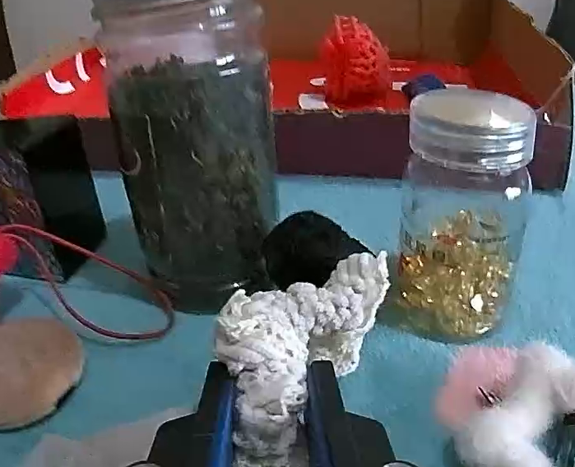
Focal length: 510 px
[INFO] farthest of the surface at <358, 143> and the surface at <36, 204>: The surface at <358, 143>
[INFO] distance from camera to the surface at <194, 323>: 0.187 meters
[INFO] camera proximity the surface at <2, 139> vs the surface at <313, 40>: The surface at <2, 139>
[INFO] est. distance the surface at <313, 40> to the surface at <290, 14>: 0.035 meters
